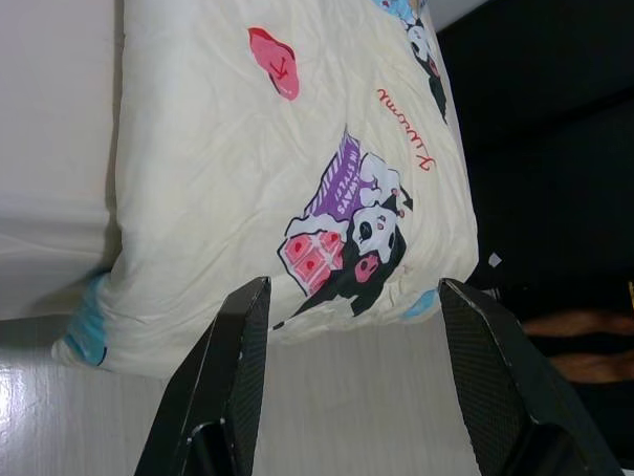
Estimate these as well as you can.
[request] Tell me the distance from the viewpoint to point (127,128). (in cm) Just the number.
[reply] 28.4
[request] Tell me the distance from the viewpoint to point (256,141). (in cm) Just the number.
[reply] 35.6
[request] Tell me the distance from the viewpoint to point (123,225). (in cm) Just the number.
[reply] 27.7
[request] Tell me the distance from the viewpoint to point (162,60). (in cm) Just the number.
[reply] 30.5
